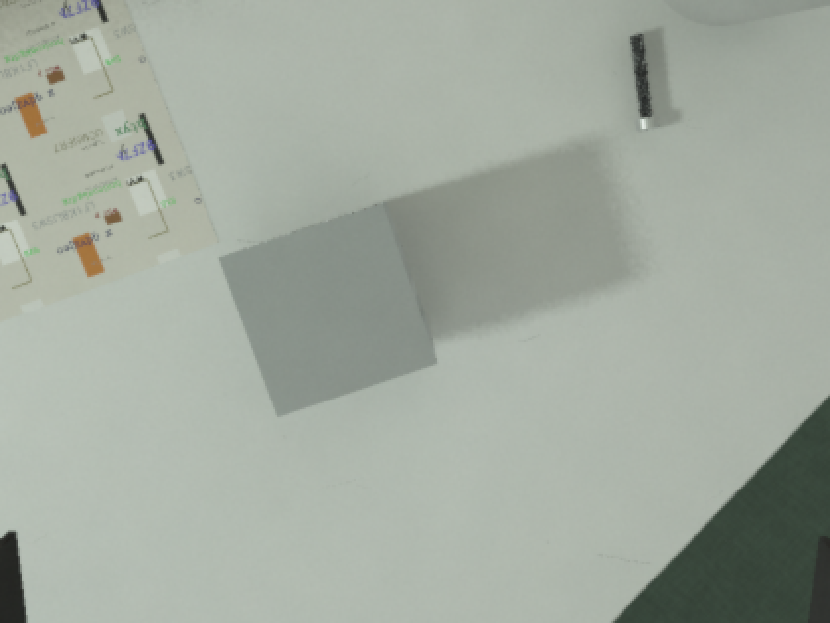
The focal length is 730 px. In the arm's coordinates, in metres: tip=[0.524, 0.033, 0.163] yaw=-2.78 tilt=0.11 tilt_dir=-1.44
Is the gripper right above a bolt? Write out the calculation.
Bolt: at (643, 84)
Going straight down, the gripper lands at: (408, 359)
Gap right in the picture ≈ 0.081 m
Gap up in the picture ≈ 0.086 m
Picture right, in the arm's axes = (cos(yaw), sin(yaw)) = (cos(-2.78), sin(-2.78)) = (-0.935, -0.354)
Picture up, in the arm's axes = (-sin(yaw), cos(yaw)) = (0.354, -0.935)
Move = gap right * picture right + gap up * picture up = 0.081 * (-0.935, -0.354) + 0.086 * (0.354, -0.935) = (-0.045, -0.109) m
Target = tip + move = (0.524, 0.033) + (-0.045, -0.109) = (0.479, -0.076) m
Length of the move = sqrt((-0.045)^2 + (-0.109)^2) = 0.118 m
Lined up (within 0.02 m)? 0.118 >= 0.02, so no
